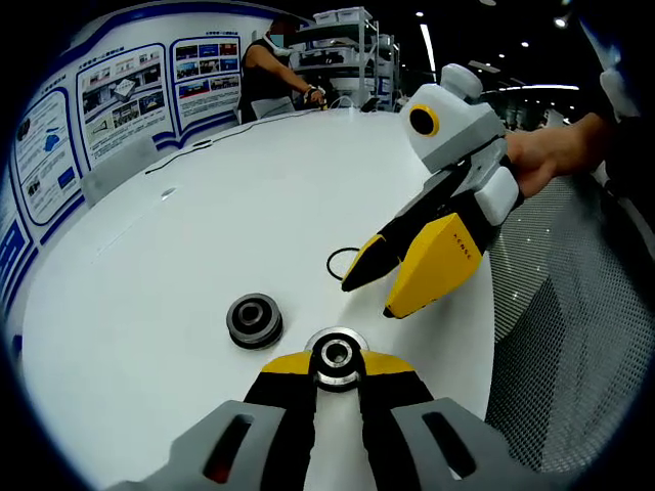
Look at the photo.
<question>Assess if the spot at (341, 387) is at a larger distance from the camera than the spot at (189, 341).
Options: Yes | No</question>
<answer>No</answer>
<question>Assess if the spot at (277, 323) is at a larger distance from the camera than the spot at (175, 135).
Options: No | Yes</question>
<answer>No</answer>
<question>Assess if the spot at (323, 132) is at a larger distance from the camera than the spot at (260, 343).
Options: Yes | No</question>
<answer>Yes</answer>
